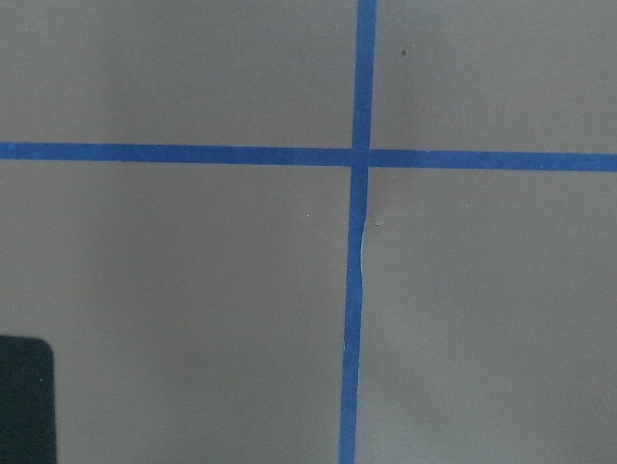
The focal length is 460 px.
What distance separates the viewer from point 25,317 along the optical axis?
287 mm

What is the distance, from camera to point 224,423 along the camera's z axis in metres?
0.295

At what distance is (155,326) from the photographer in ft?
0.935

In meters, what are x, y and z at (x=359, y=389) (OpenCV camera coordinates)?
(0.032, 0.098, 0.288)

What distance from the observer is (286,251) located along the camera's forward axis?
274 mm

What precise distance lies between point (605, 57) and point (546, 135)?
0.166 ft

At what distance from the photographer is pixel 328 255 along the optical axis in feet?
0.899

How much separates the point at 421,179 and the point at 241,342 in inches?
5.75

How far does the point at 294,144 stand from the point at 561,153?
0.150m

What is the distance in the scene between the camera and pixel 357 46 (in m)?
0.253

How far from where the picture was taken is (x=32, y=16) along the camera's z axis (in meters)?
0.256

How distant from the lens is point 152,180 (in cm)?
26.9

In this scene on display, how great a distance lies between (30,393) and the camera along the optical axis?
0.968 ft

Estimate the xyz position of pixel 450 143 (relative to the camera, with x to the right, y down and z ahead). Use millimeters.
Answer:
(80, -50, 261)

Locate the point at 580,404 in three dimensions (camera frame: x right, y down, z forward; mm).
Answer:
(168, 107, 286)

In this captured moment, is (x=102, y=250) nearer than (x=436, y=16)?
No

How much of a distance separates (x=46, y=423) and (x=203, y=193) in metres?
0.183

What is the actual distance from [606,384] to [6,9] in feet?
1.357

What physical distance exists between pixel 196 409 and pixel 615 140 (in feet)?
0.968

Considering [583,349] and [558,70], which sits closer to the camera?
[558,70]

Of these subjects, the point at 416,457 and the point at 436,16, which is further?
the point at 416,457
